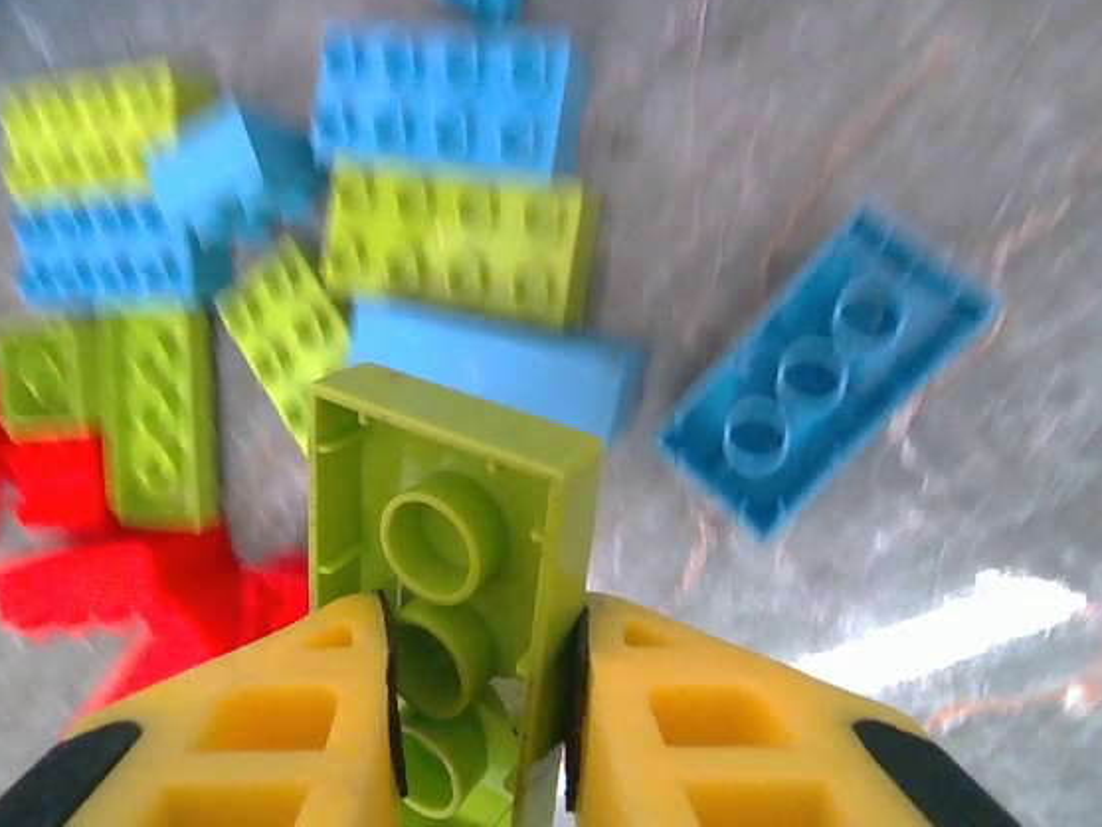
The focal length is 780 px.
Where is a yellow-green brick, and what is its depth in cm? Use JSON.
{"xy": [499, 248], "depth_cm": 17.7}
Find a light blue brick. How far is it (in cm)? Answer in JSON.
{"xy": [434, 95], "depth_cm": 18.1}
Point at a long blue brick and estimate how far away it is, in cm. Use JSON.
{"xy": [869, 321], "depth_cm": 15.1}
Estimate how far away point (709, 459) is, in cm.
16.3
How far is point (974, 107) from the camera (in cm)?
16.0
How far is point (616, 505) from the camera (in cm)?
19.1
